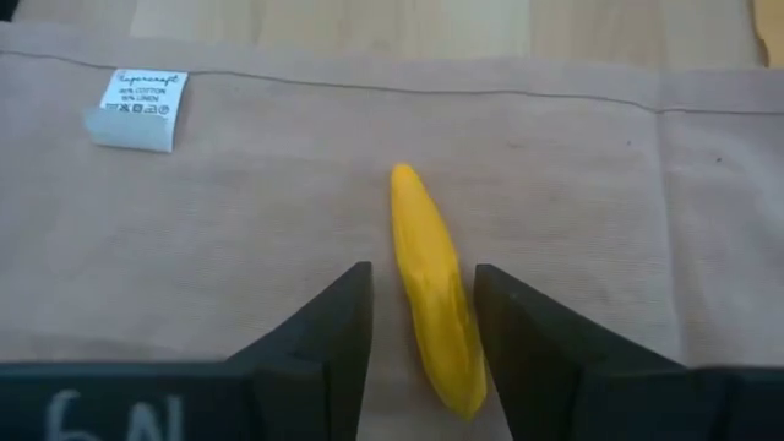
Operator: Test item: indicate whether the beige cloth seen at (245, 245) is located left or right of the gripper.
Robot: Left.
Operator: Could you estimate how far the yellow banana seen at (436, 294) is from the fingertips of the gripper?
Robot: Roughly 0.8cm.
Operator: What's the approach distance from the fingertips to the beige cloth seen at (245, 245)?
Robot: Roughly 0.8cm.
Operator: Find how much the beige cloth seen at (245, 245) is above or below the end effector axis, per the wrist camera.
Robot: Up by 0.8cm.
